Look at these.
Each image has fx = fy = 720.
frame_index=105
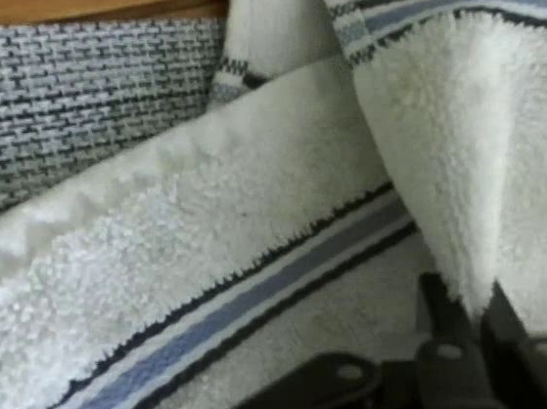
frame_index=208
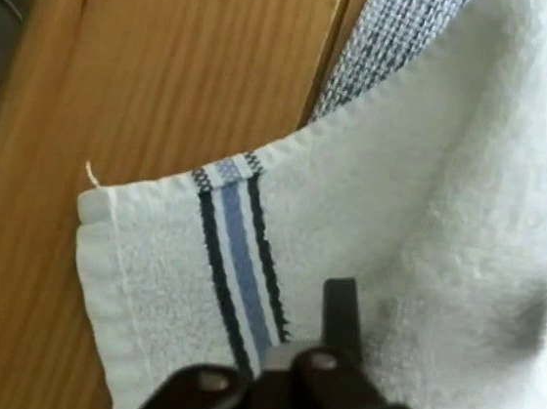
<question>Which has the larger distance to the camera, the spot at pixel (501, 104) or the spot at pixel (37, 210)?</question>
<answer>the spot at pixel (37, 210)</answer>
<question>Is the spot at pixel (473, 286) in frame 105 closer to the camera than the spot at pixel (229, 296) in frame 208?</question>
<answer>yes</answer>
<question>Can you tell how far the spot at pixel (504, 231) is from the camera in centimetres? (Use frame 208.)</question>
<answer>16.2 cm</answer>
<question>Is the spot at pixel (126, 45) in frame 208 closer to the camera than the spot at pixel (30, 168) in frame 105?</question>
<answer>no</answer>
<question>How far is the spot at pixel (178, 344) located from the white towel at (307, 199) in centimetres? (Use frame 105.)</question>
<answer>4.6 cm</answer>
